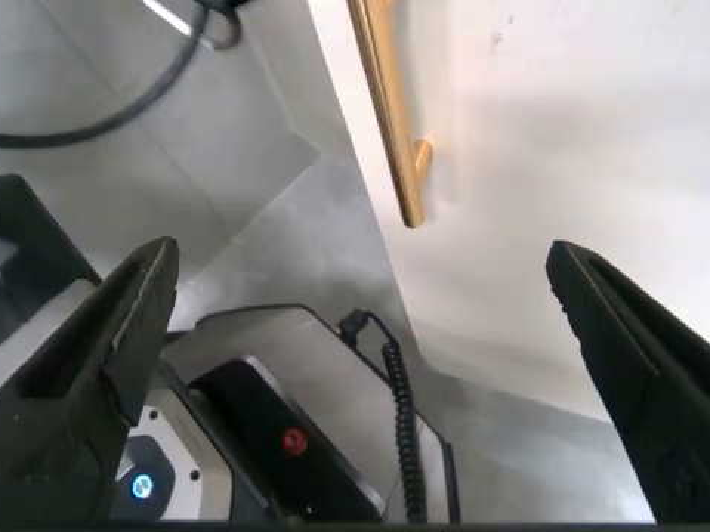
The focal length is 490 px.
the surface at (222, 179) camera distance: 86 centimetres.
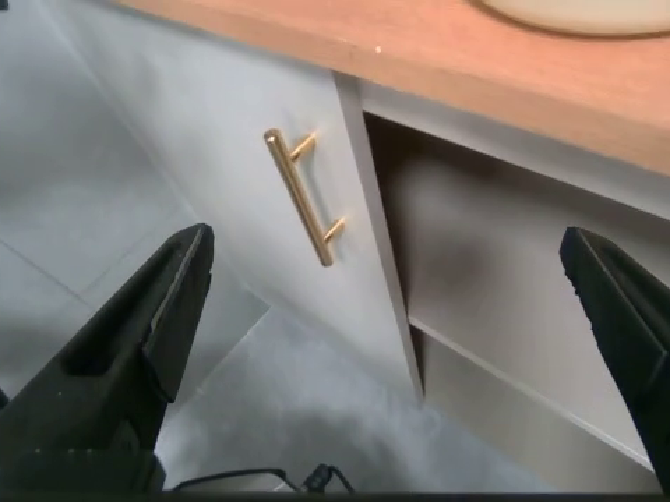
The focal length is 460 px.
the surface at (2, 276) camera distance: 60 centimetres.
